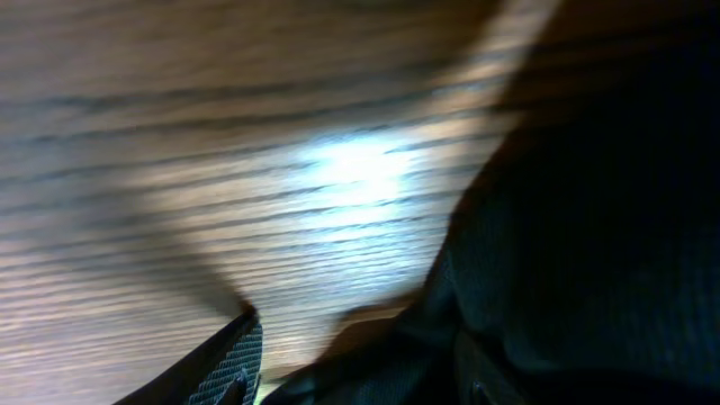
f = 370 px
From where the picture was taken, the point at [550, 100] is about 49 mm away.
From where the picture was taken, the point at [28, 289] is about 76 mm away.
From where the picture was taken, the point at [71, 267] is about 71 mm away.
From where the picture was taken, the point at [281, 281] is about 81 mm away.
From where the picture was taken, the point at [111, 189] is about 56 mm away.
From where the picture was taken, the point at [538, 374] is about 64 mm away.
